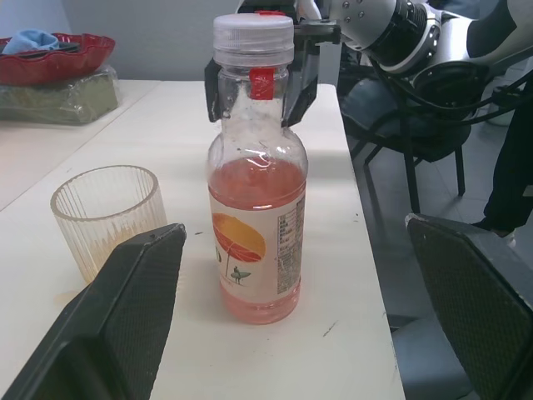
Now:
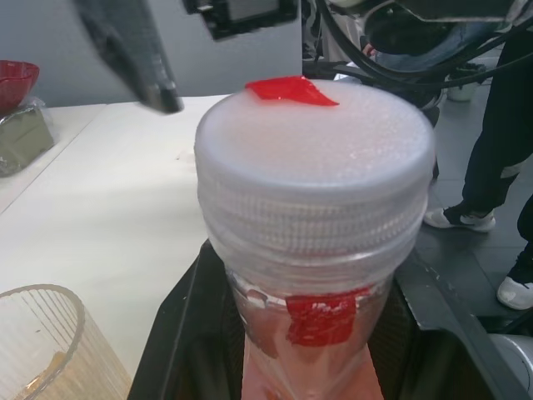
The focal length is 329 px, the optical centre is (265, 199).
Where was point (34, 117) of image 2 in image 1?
[106, 81]
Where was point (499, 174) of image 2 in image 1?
[522, 192]
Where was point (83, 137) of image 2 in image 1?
[142, 103]
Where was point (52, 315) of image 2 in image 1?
[132, 186]
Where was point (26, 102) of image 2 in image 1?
[101, 68]
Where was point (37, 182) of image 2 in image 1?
[104, 131]
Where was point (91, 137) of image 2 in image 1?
[148, 104]
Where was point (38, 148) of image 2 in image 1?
[106, 107]
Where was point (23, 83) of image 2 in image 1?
[103, 52]
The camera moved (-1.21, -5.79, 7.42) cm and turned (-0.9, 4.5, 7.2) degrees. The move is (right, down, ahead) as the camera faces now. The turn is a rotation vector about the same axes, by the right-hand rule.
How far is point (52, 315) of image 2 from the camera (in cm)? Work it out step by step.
Same point in image 1: (132, 186)
Lens distortion: small
Corrected for the turn = (132, 186) rotated by (0.9, -4.5, -7.2) degrees = (100, 199)
Shift in y = 199 - 315 = -116 px
Pixels from centre = 199 - 199 = 0 px
Depth = (focal length * move down - pixels from centre * move ahead) / shift = (329 * (-5.79) - 0 * 7.42) / (-116) = (-1904.91 - 0) / (-116) = -1904.91 / (-116) = 16.4 cm
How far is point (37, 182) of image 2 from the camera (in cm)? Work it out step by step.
Same point in image 1: (104, 131)
Lens distortion: small
Corrected for the turn = (104, 131) rotated by (0.9, -4.5, -7.2) degrees = (62, 146)
Shift in y = 146 - 182 = -36 px
Pixels from centre = 146 - 199 = -53 px
Depth = (focal length * move down - pixels from centre * move ahead) / shift = (329 * (-5.79) - (-53) * 7.42) / (-36) = (-1904.91 - (-393.26)) / (-36) = -1511.65 / (-36) = 42.0 cm
